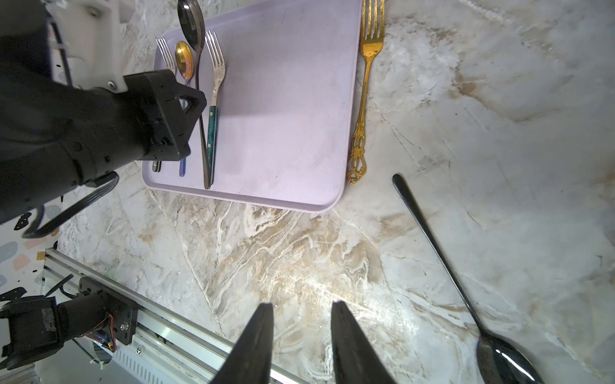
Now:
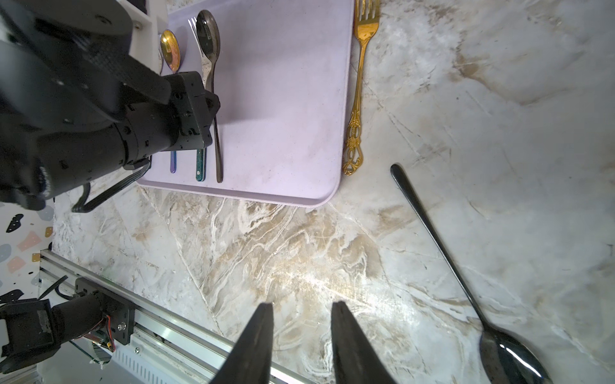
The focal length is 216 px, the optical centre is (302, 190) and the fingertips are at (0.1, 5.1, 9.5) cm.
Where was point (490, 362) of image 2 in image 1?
[487, 366]
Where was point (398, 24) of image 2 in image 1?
[401, 44]
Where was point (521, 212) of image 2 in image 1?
[516, 222]
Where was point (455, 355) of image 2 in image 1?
[452, 360]
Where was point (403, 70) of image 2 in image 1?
[405, 86]
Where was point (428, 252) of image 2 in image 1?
[427, 259]
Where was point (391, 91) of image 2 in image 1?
[393, 105]
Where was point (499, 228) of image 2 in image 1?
[496, 237]
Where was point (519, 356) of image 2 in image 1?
[514, 361]
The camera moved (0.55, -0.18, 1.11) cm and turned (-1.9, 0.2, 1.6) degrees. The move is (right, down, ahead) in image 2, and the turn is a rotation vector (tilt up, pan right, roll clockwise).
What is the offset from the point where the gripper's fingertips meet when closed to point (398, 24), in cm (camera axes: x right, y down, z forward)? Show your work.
Same point in image 1: (401, 44)
Lens distortion: small
With the camera's turn undone = (401, 44) rotated by (1.9, -0.2, -1.6) degrees = (398, 31)
Parallax in y = 31 − 24 = 7 px, too small to triangulate
Depth by eye ≈ 22.3 cm
Right of the camera ≈ 9.9 cm
Down from the camera ≈ -16.1 cm
Offset = (right, down, depth) − fingertips = (9.9, -16.1, 22.3) − (0.1, 5.1, 9.5) = (9.8, -21.2, 12.8) cm
Between the fingers? no
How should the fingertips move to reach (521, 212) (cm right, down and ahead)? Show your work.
Same point in image 1: (516, 222)
Lens distortion: small
With the camera's turn undone = (516, 222) rotated by (1.9, -0.2, -1.6) degrees = (514, 209)
Parallax in x = 514 − 521 = -7 px, too small to triangulate
Depth by eye ≈ 18.1 cm
Right of the camera ≈ 18.4 cm
Down from the camera ≈ 1.7 cm
Offset = (right, down, depth) − fingertips = (18.4, 1.7, 18.1) − (0.1, 5.1, 9.5) = (18.3, -3.4, 8.6) cm
Between the fingers? no
